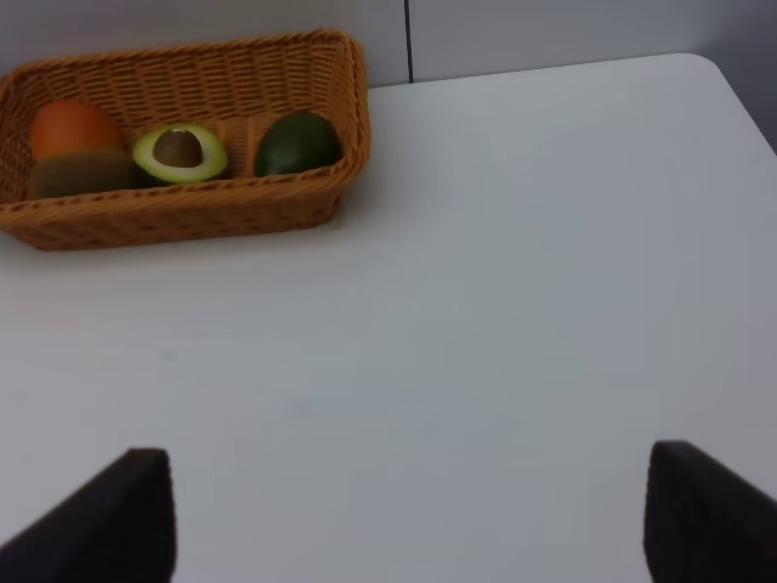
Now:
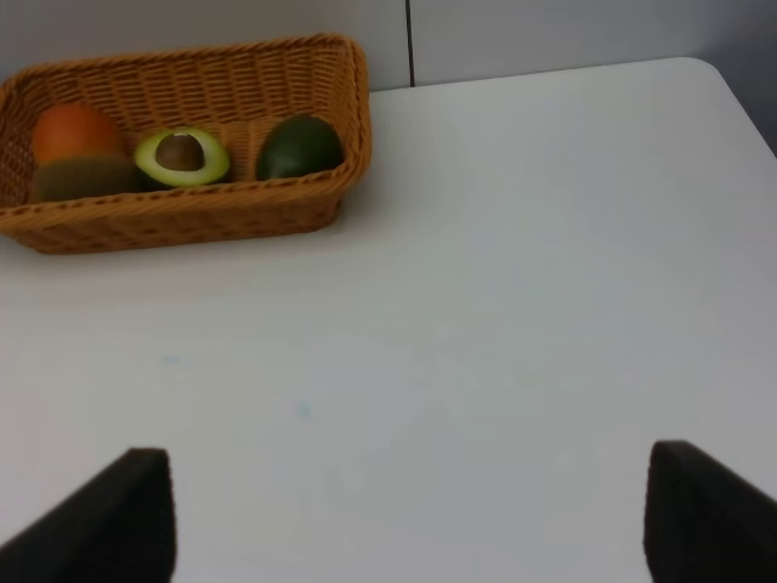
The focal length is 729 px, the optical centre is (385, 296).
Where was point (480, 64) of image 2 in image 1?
[479, 60]
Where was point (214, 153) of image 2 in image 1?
[212, 149]
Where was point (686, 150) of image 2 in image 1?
[686, 146]
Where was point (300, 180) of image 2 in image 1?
[298, 176]
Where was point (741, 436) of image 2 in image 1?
[740, 433]
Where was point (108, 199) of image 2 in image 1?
[106, 196]
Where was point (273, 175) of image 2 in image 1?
[272, 171]
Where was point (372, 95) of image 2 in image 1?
[371, 91]
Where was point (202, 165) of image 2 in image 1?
[200, 162]
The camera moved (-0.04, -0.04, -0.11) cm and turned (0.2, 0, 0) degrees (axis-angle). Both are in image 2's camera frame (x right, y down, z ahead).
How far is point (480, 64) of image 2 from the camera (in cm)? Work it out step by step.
In image 1: (479, 60)
Lens distortion: small
With the camera's turn undone = (479, 60) rotated by (-0.2, 0, 0) degrees = (479, 63)
Shift in x = 479 - 480 = -1 px, too small to triangulate
Estimated depth: about 62.5 cm
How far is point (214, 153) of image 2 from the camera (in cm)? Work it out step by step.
In image 1: (212, 149)
Lens distortion: small
With the camera's turn undone = (212, 149) rotated by (-0.2, 0, 0) degrees = (212, 152)
Shift in x = 212 - 214 = -2 px, too small to triangulate
Estimated depth: about 54.0 cm
